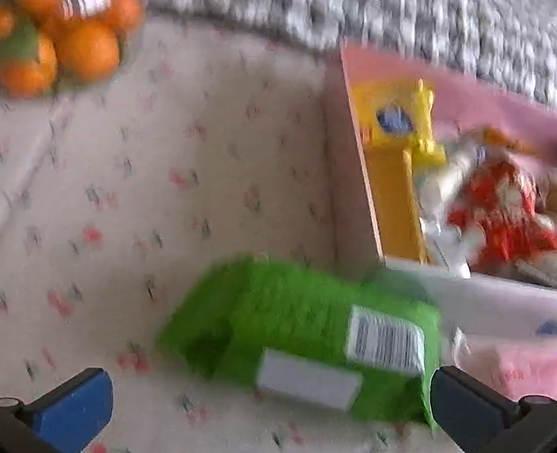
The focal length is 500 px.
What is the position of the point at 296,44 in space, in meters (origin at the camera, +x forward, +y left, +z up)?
(0.374, -0.014, 0.144)

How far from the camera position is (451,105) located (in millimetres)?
353

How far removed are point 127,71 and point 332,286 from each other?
22.6cm

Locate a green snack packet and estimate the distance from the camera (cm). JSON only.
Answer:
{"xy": [309, 336], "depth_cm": 17.3}

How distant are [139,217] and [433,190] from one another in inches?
6.24

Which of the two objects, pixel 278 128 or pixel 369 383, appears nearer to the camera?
pixel 369 383

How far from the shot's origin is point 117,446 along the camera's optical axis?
6.61 inches

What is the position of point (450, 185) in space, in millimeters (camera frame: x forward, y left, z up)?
(277, -101, 24)

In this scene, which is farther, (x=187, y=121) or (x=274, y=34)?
(x=274, y=34)

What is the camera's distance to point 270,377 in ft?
0.579

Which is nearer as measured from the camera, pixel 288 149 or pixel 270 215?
pixel 270 215

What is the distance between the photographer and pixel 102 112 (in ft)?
0.952

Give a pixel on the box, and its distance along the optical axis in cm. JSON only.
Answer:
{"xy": [528, 310], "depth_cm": 21.6}

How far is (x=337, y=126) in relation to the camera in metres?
0.287

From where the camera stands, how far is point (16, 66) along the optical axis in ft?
0.857

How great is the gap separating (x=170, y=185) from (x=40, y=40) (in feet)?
0.417

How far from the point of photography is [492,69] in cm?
38.1

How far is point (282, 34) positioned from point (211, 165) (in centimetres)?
14.7

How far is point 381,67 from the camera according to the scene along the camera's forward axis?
0.333 metres
